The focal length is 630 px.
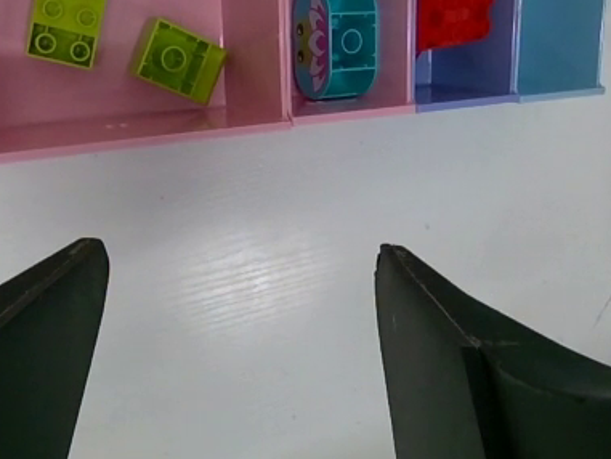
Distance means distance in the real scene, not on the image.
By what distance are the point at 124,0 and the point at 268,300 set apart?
0.200 meters

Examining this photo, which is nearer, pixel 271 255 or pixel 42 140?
pixel 42 140

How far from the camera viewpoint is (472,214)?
475 mm

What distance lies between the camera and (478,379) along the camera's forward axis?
3.09 inches

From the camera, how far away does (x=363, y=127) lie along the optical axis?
1.338 ft

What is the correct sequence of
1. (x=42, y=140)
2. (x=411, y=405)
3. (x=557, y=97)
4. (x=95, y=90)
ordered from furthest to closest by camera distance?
(x=557, y=97), (x=95, y=90), (x=42, y=140), (x=411, y=405)

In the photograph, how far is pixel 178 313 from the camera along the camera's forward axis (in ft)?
1.233

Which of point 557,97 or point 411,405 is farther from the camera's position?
point 557,97

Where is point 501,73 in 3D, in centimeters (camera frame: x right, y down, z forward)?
(11.4, -9.2, 37.1)

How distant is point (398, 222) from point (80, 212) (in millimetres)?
215

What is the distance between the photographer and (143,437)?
0.385 metres

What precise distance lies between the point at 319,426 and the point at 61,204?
0.792 ft

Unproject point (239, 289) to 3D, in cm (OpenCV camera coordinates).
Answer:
(-4.1, 3.7, 39.3)

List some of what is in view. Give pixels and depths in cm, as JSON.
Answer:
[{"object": "wide pink bin", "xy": [2, 100], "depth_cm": 29.5}, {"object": "light blue bin", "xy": [566, 4], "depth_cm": 40.9}]

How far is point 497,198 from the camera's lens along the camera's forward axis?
0.484 m

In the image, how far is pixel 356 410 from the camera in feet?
1.532

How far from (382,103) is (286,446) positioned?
247 millimetres

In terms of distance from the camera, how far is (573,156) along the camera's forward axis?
51.4cm
